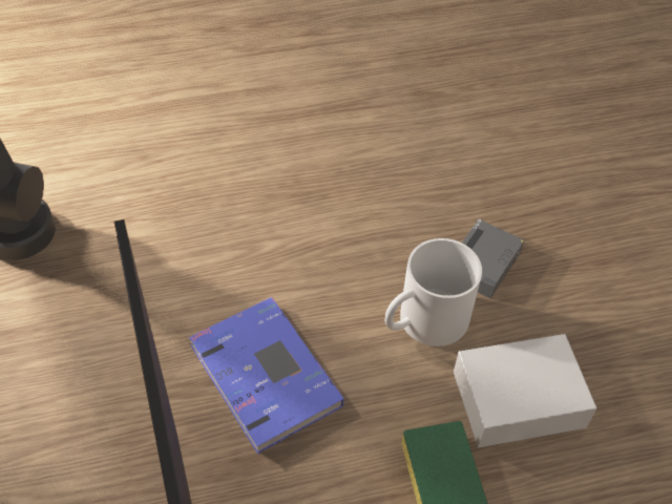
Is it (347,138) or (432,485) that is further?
(347,138)

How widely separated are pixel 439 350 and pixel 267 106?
19.57 inches

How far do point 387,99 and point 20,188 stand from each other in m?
0.580

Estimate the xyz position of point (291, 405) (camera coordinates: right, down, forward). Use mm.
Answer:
(-52, 180, 1054)

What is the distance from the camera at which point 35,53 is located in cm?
145.6

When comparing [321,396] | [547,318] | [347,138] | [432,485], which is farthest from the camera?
[347,138]

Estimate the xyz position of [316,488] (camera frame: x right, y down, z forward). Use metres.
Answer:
(-0.022, 0.267, 1.012)

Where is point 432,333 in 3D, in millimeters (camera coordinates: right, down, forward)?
(119, 101, 1111)

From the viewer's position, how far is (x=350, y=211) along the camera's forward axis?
1.266m

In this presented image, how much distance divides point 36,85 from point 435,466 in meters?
0.868

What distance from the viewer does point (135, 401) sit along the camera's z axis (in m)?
1.074

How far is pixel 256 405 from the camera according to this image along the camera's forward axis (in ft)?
3.453

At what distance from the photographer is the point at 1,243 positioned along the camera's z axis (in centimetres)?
117.1

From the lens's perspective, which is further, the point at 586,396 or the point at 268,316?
the point at 268,316

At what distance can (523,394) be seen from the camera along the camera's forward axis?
103.7 centimetres

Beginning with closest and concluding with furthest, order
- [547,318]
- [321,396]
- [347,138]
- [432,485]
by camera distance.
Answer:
[432,485]
[321,396]
[547,318]
[347,138]

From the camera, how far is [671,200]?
1.296 metres

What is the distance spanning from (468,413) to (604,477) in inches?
6.61

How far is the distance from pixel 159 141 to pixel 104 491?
549 mm

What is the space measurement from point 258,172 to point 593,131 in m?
0.517

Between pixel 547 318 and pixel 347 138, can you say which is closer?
pixel 547 318

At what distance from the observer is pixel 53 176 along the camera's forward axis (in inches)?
50.85

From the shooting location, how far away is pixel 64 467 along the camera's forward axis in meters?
1.020
